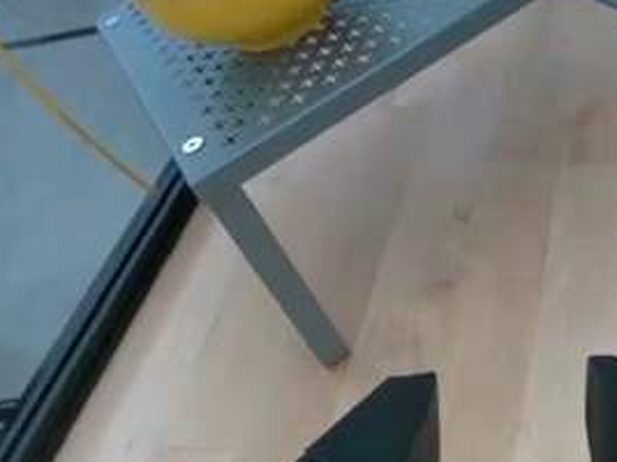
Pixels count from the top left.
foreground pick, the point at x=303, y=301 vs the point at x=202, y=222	the point at x=303, y=301
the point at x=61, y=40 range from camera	311.8 cm
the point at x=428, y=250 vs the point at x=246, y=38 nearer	the point at x=246, y=38
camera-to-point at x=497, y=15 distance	30.7 cm
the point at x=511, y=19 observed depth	53.0 cm
